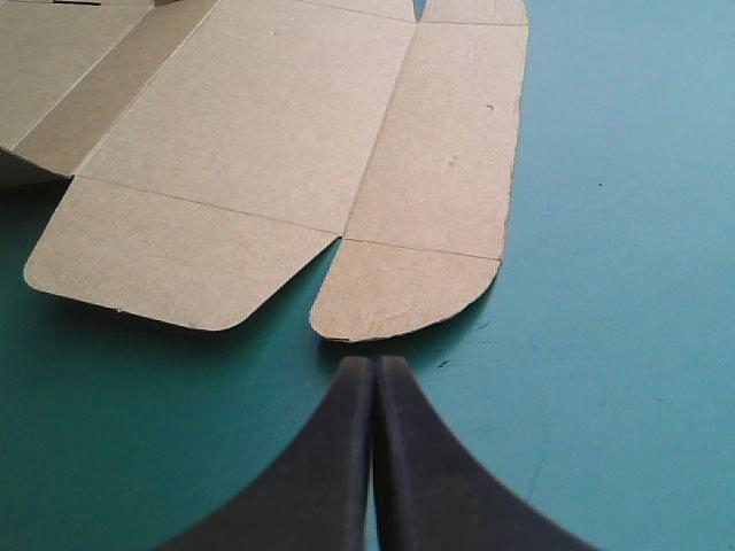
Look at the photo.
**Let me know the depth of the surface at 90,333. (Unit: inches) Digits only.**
12.4

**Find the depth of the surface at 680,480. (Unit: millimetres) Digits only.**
248

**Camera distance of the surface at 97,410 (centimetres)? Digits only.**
28.6

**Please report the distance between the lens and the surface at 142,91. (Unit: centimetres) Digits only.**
45.7

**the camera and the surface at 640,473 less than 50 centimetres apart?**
yes

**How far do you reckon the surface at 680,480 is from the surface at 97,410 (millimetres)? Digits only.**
274

